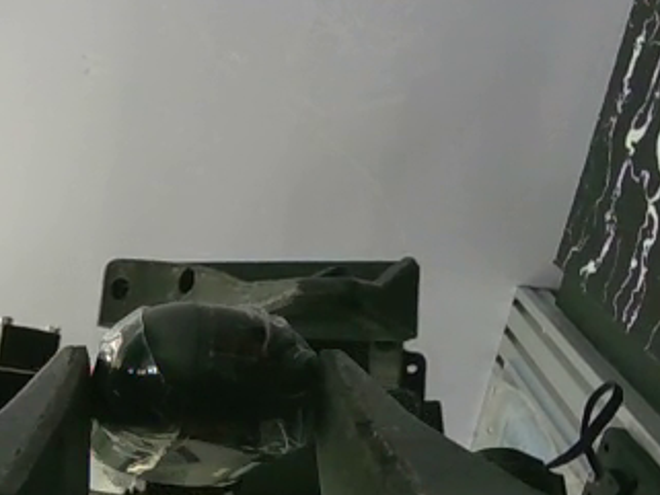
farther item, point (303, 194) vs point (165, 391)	point (303, 194)
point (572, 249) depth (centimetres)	68
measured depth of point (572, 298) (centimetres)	69
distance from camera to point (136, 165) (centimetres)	68
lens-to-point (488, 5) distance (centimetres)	67
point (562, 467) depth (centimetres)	63
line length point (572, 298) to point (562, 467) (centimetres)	14
